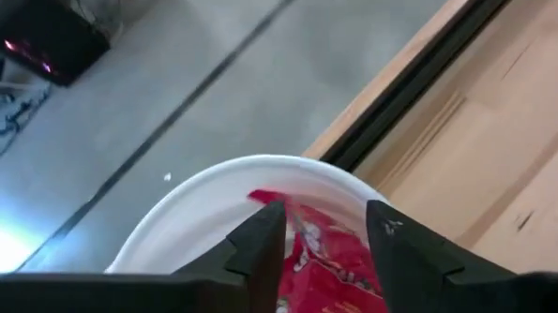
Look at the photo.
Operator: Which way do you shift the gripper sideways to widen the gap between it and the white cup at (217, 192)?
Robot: right
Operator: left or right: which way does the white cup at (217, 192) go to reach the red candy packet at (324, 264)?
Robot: right
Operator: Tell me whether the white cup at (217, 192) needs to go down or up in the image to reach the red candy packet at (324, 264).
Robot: down
